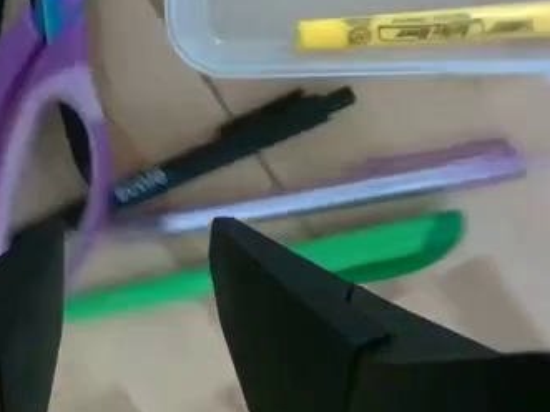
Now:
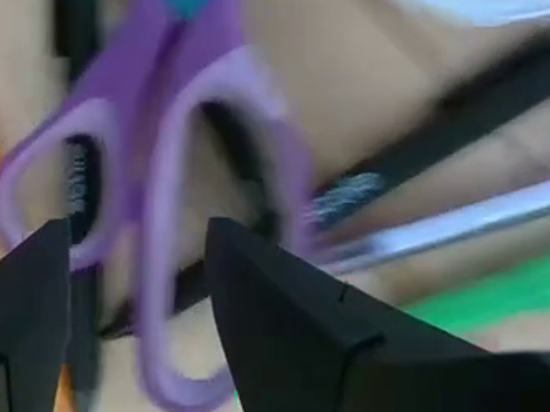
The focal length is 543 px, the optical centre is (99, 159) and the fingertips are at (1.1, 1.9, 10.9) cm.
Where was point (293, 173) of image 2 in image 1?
[105, 161]
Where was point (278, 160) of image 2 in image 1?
[95, 150]
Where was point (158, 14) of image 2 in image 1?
[31, 33]
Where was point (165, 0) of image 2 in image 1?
[34, 27]
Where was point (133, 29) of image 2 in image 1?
[12, 41]
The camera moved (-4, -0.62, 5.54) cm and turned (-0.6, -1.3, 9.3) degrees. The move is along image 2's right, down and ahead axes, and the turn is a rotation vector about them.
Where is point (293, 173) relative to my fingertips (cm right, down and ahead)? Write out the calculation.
In image 1: (105, 161)
Lens distortion: small
Corrected for the turn = (105, 161) rotated by (0.6, 1.3, -9.3) degrees = (117, 153)
Disparity in x = 117 - 293 = -176 px
Pixels from centre = 117 - 99 = 18 px
Depth = (focal length * move right - pixels from centre * move ahead) / disparity = (543 * (-4) - 18 * 5.54) / (-176) = (-2172 - 99.72) / (-176) = -2271.72 / (-176) = 12.9 cm
Right of the camera = (x - centre x) * depth / focal length = (293 - 99) * 12.9 / 543 = 4.6 cm
Down from the camera = (y - centre y) * depth / focal length = (173 - 159) * 12.9 / 543 = 0.3 cm
From the fingertips = (right, down, depth) - fingertips = (4.6, 0.3, 12.9) - (1.1, 1.9, 10.9) = (3.5, -1.6, 2.0) cm
Would closing now pinch that exact spot? no
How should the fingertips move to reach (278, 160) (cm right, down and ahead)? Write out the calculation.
In image 1: (95, 150)
Lens distortion: small
Corrected for the turn = (95, 150) rotated by (0.6, 1.3, -9.3) degrees = (105, 144)
Disparity in x = 105 - 278 = -173 px
Pixels from centre = 105 - 99 = 6 px
Depth = (focal length * move right - pixels from centre * move ahead) / disparity = (543 * (-4) - 6 * 5.54) / (-173) = (-2172 - 33.24) / (-173) = -2205.24 / (-173) = 12.7 cm
Right of the camera = (x - centre x) * depth / focal length = (278 - 99) * 12.7 / 543 = 4.2 cm
Down from the camera = (y - centre y) * depth / focal length = (160 - 159) * 12.7 / 543 = 0.0 cm
From the fingertips = (right, down, depth) - fingertips = (4.2, 0.0, 12.7) - (1.1, 1.9, 10.9) = (3.1, -1.9, 1.8) cm
Would closing now pinch that exact spot? no
